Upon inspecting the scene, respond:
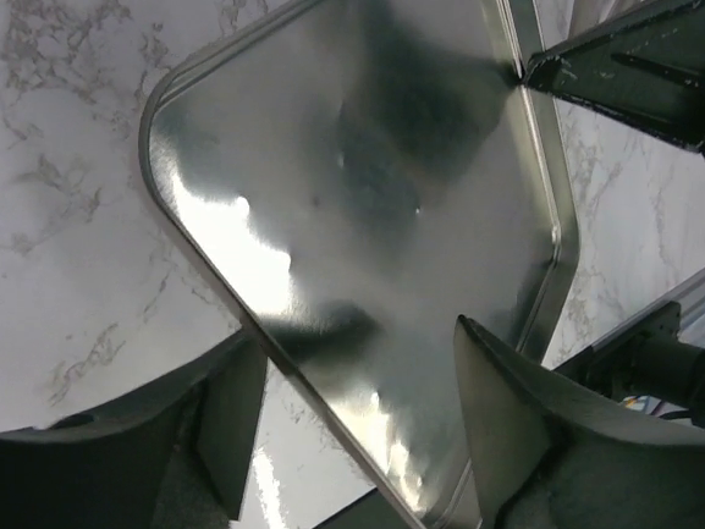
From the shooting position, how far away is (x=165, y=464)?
0.243 ft

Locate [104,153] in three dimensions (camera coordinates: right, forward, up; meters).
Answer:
(-0.100, 0.195, 0.045)

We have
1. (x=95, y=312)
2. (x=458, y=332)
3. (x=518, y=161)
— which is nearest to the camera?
(x=458, y=332)

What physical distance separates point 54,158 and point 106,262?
0.04 meters

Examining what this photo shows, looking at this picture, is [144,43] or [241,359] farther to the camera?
[144,43]

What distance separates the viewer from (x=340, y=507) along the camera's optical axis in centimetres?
30.1

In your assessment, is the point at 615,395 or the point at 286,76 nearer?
the point at 286,76

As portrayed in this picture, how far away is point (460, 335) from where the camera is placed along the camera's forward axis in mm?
140

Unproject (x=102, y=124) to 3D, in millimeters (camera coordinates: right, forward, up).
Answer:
(-100, 193, 56)

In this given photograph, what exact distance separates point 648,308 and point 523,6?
41.4 centimetres

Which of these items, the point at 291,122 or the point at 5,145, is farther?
the point at 5,145

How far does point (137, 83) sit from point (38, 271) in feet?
0.28

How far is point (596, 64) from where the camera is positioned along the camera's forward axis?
0.20 metres

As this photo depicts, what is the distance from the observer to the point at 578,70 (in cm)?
20.6

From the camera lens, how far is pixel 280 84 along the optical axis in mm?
122

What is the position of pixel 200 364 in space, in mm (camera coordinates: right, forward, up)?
(-33, 104, -22)

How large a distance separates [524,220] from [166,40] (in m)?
0.18

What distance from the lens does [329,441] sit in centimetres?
28.7

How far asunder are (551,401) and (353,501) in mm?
261

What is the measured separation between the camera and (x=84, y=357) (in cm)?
20.3

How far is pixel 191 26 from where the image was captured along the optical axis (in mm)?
205

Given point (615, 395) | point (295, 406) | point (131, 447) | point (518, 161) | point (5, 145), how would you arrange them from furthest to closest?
point (615, 395)
point (295, 406)
point (518, 161)
point (5, 145)
point (131, 447)

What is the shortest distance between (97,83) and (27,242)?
6.7 centimetres
